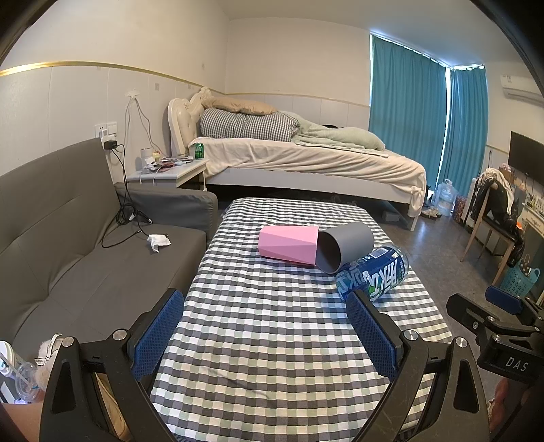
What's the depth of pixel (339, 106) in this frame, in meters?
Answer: 2.421 meters.
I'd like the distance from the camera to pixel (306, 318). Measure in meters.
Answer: 0.251 meters.
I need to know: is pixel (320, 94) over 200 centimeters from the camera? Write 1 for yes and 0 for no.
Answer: 1
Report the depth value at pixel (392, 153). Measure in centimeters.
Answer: 172.3 centimeters.
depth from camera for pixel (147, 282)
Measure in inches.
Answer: 22.1 inches.
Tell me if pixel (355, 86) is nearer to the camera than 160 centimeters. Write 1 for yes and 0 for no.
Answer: 0
